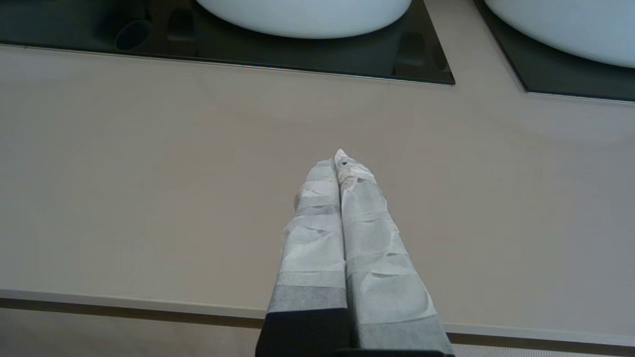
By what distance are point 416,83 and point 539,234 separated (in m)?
0.198

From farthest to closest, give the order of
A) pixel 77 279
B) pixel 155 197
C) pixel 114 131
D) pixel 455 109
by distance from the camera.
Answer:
pixel 455 109 → pixel 114 131 → pixel 155 197 → pixel 77 279

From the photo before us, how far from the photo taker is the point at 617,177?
327 millimetres

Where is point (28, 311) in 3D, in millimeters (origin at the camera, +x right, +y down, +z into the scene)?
(-180, 83, 216)

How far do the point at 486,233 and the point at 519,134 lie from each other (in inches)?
5.28

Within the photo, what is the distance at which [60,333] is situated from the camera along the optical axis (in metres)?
0.222

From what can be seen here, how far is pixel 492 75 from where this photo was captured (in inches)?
16.53

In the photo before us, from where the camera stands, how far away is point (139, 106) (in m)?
0.340

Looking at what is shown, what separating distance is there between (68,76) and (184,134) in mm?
154

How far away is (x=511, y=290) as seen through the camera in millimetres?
247

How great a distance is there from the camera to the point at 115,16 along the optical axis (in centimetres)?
44.0

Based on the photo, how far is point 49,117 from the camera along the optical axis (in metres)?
0.320

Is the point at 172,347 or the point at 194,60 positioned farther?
the point at 194,60

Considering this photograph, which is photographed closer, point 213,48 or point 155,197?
point 155,197

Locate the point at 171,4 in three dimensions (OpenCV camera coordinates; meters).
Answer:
(-0.190, -0.227, 0.469)

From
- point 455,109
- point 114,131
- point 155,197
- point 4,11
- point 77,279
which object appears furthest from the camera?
point 4,11

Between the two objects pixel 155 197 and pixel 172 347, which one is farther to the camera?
pixel 155 197

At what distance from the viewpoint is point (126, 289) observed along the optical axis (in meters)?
0.226

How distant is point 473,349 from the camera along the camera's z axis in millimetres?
228

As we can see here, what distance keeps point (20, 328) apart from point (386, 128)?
31.8 cm

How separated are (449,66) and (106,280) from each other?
1.314ft

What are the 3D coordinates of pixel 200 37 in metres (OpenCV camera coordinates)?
(-0.138, -0.166, 0.423)

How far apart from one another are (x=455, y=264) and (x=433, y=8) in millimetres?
408
